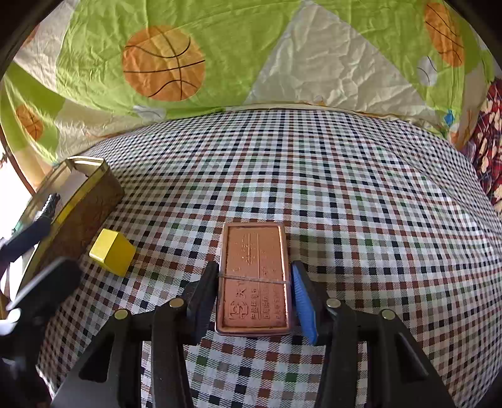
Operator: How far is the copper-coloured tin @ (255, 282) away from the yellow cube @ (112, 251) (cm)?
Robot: Straight line: 11.1 cm.
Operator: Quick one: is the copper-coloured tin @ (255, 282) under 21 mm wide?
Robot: No
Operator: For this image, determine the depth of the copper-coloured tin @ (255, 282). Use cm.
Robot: 10.6 cm or so.
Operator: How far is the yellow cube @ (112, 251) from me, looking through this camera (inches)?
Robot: It's 4.6 in away.
